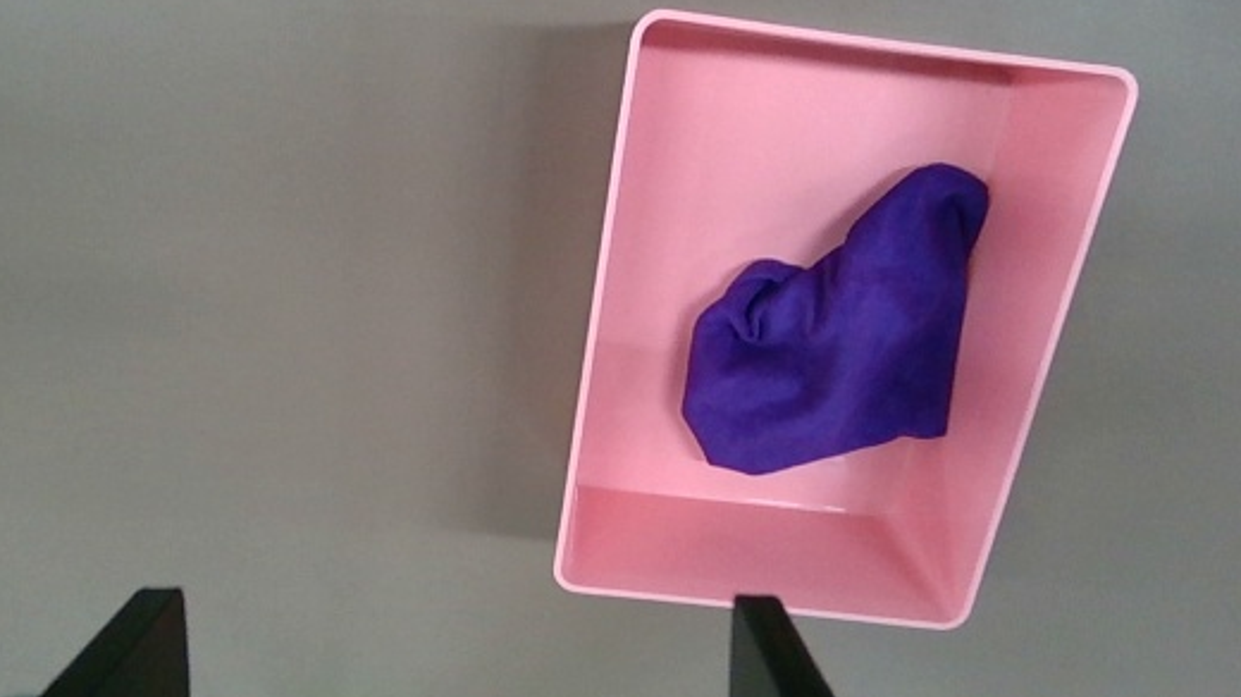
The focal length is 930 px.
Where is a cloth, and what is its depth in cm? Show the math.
Position in the image: (824, 359)
Opposite edges: (723, 296), (958, 339)
Apparent size = √((958 - 723)² + (339 - 296)²) = 239 px
Physical size ≈ 13.8 cm
Depth = focal length × physical size / apparent size = 930 × 13.8 / 239 = 53.7 cm
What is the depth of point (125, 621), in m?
0.135
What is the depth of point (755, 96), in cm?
53.2
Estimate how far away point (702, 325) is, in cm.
57.5
